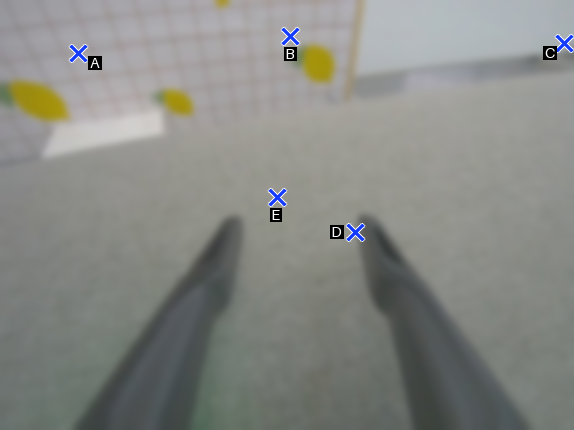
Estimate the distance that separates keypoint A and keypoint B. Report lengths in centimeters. 42.0 centimeters
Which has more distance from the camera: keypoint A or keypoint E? keypoint A
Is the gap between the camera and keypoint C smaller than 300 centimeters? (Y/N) Y
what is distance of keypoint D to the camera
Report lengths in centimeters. 13.0 centimeters
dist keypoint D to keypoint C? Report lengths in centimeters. 166.3 centimeters
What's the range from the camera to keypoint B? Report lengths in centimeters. 62.0 centimeters
